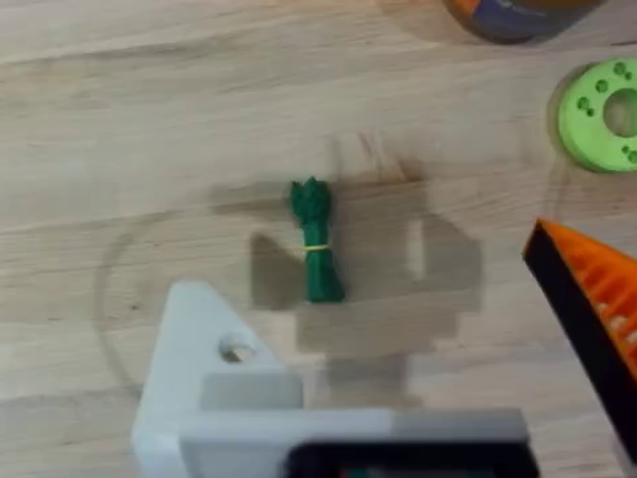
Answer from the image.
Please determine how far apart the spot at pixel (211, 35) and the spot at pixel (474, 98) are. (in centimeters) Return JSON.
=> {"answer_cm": 23.9}
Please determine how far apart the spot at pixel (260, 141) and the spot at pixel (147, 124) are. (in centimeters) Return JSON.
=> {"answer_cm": 10.0}
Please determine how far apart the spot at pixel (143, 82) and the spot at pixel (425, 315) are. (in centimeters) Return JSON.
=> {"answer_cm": 31.5}
